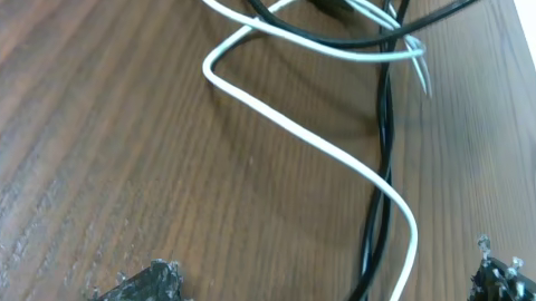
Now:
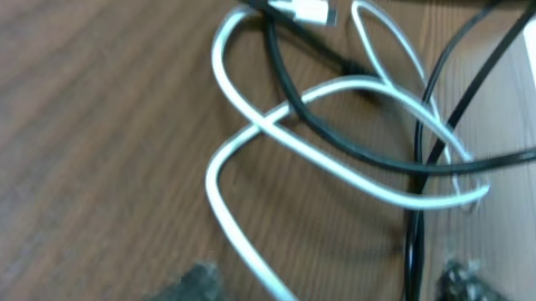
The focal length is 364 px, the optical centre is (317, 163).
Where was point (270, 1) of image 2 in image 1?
out of view
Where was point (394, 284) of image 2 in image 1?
[372, 157]
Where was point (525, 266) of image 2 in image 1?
[505, 155]
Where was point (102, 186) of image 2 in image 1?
[130, 78]
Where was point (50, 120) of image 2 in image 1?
[86, 34]
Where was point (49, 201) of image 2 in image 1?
[98, 86]
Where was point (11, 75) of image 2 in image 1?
[54, 5]
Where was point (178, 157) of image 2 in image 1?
[179, 59]
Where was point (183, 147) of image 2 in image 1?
[182, 52]
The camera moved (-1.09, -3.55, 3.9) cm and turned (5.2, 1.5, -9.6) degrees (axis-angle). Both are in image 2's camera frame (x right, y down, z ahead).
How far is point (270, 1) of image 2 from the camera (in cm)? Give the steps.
In image 1: out of view, so can't triangulate
Estimated depth ≈ 15.0 cm
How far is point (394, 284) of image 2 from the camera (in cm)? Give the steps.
In image 1: (372, 157)
Lens distortion: small
Corrected for the turn = (372, 157) rotated by (-5.2, -1.5, 9.6) degrees = (360, 198)
Shift in y = 198 - 284 = -86 px
Pixels from centre = 198 - 163 = 35 px
Depth = (focal length × move down - pixels from centre × move ahead) / shift = (364 × (-3.55) - 35 × 3.9) / (-86) = (-1292.2 - 136.5) / (-86) = -1428.7 / (-86) = 16.6 cm
